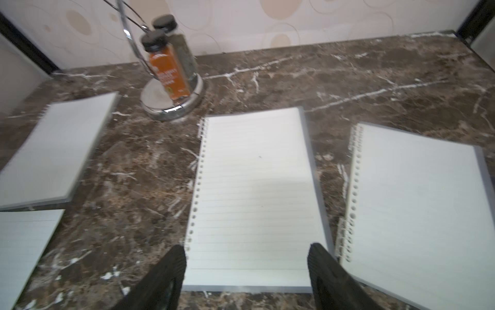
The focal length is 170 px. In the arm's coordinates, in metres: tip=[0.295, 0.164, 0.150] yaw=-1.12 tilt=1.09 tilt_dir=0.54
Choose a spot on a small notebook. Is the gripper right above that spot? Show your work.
Small notebook: at (258, 220)
Going straight down, the gripper lands at: (266, 270)
Offset right in the image ~ -0.007 m
Offset up in the image ~ 0.054 m
Image right, in the arm's axes = (cos(yaw), sin(yaw)) = (cos(-1.12), sin(-1.12)) = (0.436, -0.900)
Image up, in the arm's axes = (-sin(yaw), cos(yaw)) = (0.900, 0.436)
Move = offset right * image right + offset up * image up = -0.007 * (0.436, -0.900) + 0.054 * (0.900, 0.436) = (0.046, 0.030) m
Target = tip + move = (0.295, 0.164) + (0.046, 0.030) = (0.341, 0.194) m
Length of the move = sqrt(0.046**2 + 0.030**2) = 0.055 m
Lined up (within 0.02 m)? 0.055 >= 0.02, so no
